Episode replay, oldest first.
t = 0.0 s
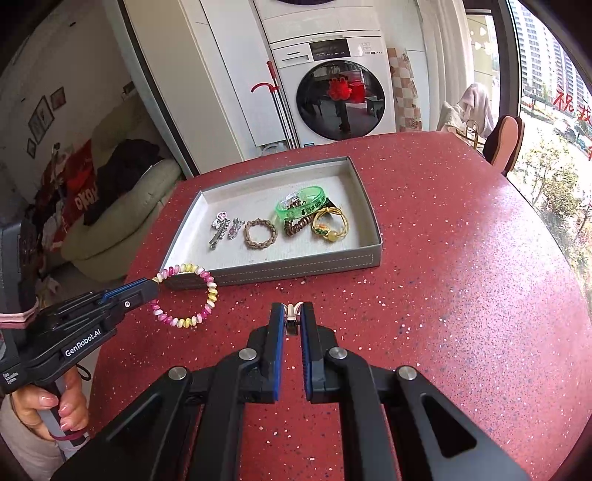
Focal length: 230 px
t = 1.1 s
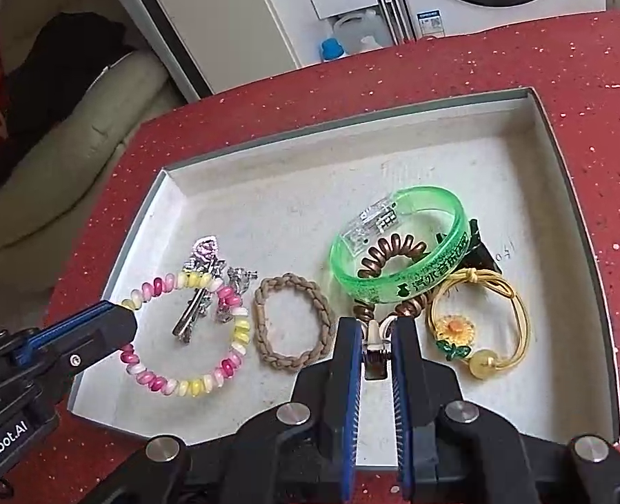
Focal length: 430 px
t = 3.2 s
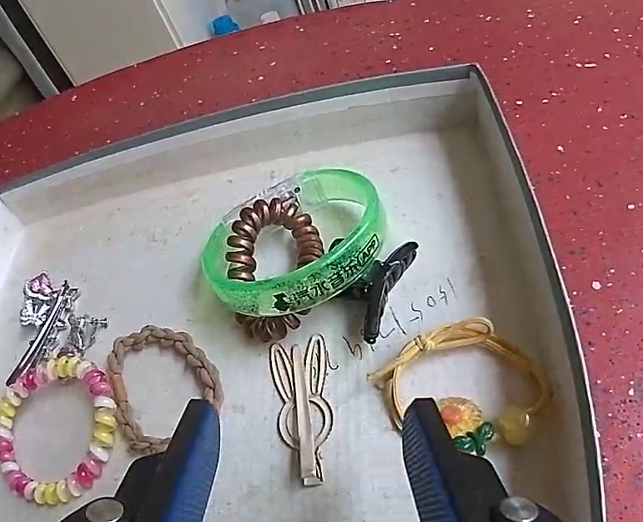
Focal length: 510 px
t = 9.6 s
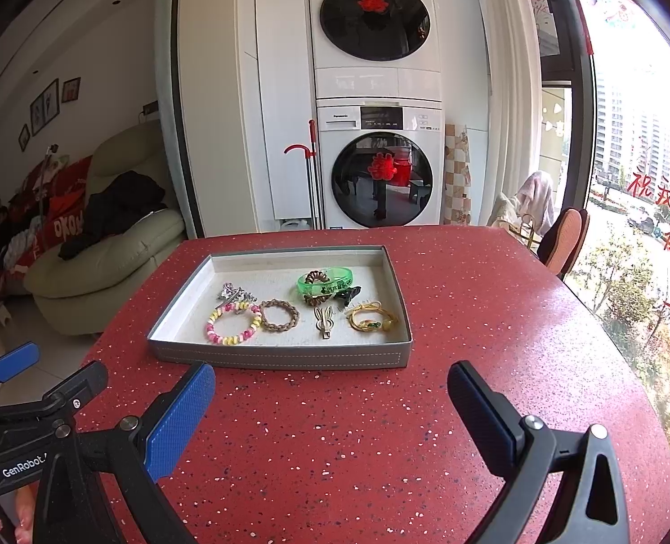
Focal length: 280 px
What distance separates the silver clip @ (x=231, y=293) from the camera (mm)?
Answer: 378 mm
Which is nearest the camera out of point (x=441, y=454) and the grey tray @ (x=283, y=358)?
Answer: Point (x=441, y=454)
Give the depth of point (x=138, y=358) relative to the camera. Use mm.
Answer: 280 mm
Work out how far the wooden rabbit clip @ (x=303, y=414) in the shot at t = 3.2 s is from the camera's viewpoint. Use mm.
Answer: 171 mm
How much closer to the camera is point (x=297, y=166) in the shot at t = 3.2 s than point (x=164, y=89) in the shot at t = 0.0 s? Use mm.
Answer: 475 mm
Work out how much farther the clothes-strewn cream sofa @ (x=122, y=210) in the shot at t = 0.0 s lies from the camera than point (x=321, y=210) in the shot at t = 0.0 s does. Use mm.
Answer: 556 mm
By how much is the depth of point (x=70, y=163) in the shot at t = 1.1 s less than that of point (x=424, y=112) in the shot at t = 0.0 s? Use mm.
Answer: 218 mm
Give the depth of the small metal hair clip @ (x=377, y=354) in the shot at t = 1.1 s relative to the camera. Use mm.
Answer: 121 mm
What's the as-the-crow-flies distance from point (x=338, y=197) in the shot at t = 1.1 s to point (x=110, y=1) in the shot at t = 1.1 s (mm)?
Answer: 1305 mm
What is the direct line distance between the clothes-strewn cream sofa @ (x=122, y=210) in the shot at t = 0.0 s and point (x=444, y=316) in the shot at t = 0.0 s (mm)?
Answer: 1196 mm
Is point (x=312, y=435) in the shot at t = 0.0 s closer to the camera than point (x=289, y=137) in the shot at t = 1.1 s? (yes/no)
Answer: Yes
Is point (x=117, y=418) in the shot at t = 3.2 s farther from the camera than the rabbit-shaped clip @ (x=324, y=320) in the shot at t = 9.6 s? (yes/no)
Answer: No
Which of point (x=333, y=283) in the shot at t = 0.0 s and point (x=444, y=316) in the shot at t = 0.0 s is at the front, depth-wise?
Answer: Point (x=444, y=316) in the shot at t = 0.0 s
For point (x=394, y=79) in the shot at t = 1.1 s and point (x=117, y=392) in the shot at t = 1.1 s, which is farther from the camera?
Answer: Point (x=394, y=79) in the shot at t = 1.1 s
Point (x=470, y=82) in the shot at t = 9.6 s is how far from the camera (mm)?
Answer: 1117 mm
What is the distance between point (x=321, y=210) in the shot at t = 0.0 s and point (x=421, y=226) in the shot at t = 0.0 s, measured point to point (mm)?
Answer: 138 mm
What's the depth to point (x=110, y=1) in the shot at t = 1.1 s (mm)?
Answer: 1090 mm
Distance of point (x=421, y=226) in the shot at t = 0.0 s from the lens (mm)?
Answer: 265 mm
